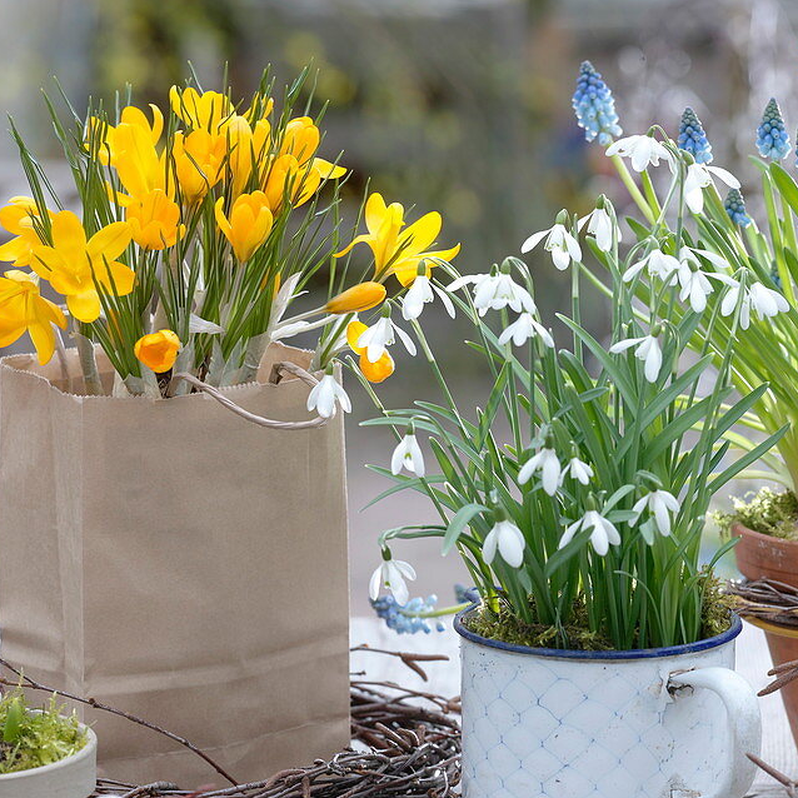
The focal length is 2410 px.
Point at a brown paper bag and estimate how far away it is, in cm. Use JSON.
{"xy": [176, 568], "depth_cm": 89.6}
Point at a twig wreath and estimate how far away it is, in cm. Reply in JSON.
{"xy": [318, 792], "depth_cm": 91.4}
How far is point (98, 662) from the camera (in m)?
0.896
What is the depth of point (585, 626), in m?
0.887
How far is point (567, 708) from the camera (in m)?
0.856
